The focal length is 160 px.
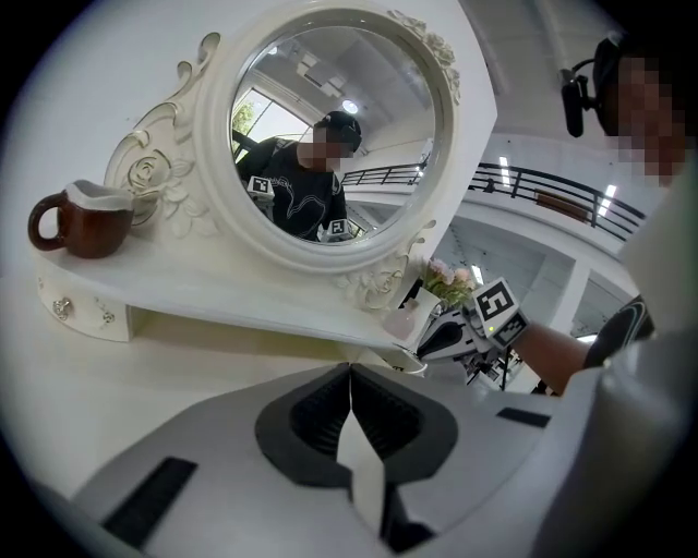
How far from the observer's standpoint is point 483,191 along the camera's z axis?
2.156m

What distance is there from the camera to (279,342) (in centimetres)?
29.1

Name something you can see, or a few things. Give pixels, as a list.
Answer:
- brown mug (82, 221)
- round mirror (337, 120)

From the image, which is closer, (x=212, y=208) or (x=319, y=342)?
(x=212, y=208)

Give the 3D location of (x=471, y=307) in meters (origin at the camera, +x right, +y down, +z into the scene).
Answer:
(0.210, 0.047, 0.240)

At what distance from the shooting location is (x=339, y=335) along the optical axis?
0.864ft

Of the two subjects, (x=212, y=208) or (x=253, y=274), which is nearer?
(x=212, y=208)

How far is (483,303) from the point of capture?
22.2 cm

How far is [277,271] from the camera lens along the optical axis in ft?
0.921

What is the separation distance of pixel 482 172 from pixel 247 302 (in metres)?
3.849

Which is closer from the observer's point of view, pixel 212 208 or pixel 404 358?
pixel 212 208

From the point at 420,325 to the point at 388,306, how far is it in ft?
0.372

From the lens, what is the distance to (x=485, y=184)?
7.022 ft

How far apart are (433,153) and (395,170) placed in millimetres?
4756

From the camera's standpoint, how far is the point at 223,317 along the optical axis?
0.155 meters

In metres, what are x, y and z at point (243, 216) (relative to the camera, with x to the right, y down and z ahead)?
(-0.150, -0.093, 0.205)

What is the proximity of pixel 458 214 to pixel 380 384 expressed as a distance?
295.4 centimetres

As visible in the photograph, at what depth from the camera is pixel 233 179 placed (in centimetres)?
17.8
